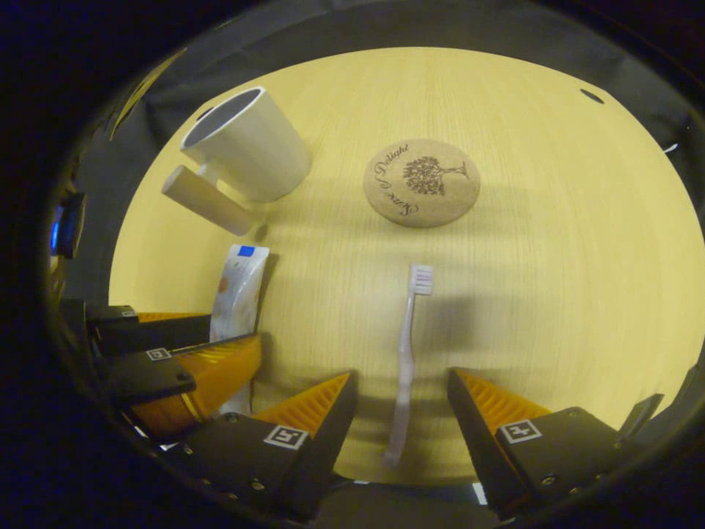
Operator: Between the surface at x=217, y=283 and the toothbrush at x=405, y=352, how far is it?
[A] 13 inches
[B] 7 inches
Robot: [B] 7 inches
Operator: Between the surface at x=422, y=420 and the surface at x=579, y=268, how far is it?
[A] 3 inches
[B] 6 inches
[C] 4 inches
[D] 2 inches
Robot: [B] 6 inches
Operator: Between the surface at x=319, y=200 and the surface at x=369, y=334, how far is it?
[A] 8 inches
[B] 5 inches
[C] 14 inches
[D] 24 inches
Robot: [B] 5 inches
